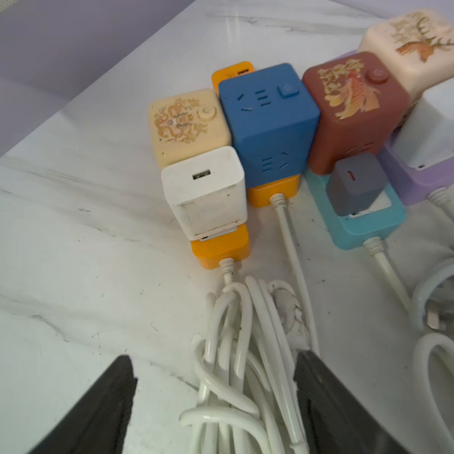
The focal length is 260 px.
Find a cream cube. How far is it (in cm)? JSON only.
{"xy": [188, 126], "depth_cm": 18.2}
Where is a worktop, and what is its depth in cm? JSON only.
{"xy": [31, 274], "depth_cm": 25.9}
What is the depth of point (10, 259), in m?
0.270
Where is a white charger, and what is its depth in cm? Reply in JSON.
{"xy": [204, 192], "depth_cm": 15.9}
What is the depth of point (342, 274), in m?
0.213
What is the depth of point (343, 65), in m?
0.183
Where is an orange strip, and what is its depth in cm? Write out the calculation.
Location: (221, 247)
Edge pixels: (196, 257), (249, 239)
Size in the image = √((249 − 196)² + (257 − 239)²) = 56 px
Actual size ≈ 4.5 cm
Depth = focal length × actual size ÷ size in the image = 260 × 4.5 ÷ 56 = 20.9 cm
